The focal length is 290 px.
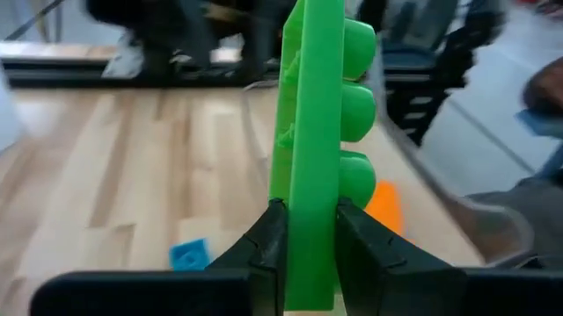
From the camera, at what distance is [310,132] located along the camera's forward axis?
0.335 ft

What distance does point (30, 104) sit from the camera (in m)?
0.410

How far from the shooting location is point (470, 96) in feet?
7.939

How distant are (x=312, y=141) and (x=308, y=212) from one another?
25 millimetres

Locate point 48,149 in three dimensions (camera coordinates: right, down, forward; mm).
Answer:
(-291, -14, 349)

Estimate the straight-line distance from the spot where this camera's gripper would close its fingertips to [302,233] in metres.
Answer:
0.018

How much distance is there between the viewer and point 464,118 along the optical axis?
2125mm

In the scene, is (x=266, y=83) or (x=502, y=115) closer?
(x=266, y=83)

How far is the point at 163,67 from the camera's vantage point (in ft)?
1.539

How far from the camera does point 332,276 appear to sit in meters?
0.092

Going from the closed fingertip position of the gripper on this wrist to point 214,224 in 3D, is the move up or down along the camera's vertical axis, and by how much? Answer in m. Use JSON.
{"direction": "down", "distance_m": 0.048}

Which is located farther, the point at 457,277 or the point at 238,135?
the point at 238,135

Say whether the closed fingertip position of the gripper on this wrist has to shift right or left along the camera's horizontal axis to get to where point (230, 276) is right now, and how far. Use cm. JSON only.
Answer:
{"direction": "left", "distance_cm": 1.7}

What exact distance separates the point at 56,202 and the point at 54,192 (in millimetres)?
15

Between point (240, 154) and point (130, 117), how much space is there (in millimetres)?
178

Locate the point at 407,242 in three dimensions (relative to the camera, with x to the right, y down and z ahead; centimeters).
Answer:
(3.0, 2.0, 7.0)

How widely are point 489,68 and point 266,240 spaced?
3729 mm

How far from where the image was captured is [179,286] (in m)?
0.035

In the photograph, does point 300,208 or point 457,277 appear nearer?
point 457,277

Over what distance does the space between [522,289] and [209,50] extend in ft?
0.620

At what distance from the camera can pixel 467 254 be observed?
304mm

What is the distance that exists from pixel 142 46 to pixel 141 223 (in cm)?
30.5

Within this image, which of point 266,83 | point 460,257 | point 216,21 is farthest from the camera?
point 266,83

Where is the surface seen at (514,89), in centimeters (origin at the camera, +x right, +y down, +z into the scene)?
(212.2, -65.7, 260.2)

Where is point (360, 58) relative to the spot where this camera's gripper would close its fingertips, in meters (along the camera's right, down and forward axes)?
(0.023, -0.064, 0.016)

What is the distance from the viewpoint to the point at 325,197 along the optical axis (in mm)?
97

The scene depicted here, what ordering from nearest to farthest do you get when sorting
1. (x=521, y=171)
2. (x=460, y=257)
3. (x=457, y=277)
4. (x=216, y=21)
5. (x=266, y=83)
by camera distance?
(x=457, y=277) → (x=216, y=21) → (x=460, y=257) → (x=266, y=83) → (x=521, y=171)
